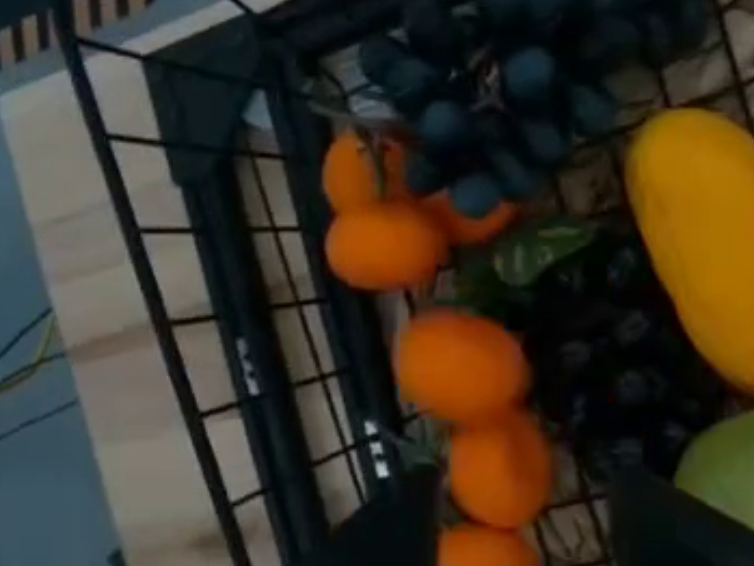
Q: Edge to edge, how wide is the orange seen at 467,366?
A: About 44 millimeters
